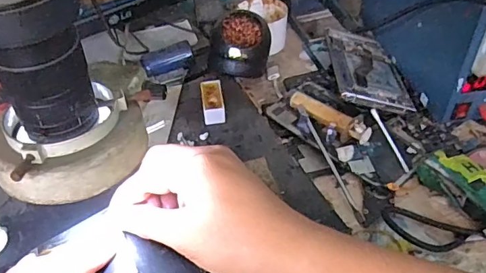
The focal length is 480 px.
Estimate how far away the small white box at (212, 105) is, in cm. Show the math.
Edge pixels: (209, 80), (216, 124)
Physical size ~ 4.5 cm
Size in the image = sqrt((216 - 209)**2 + (124 - 80)**2) = 45 px
Distance from the camera = focal length * physical size / size in the image = 480 * 4.5 / 45 = 48.0 cm
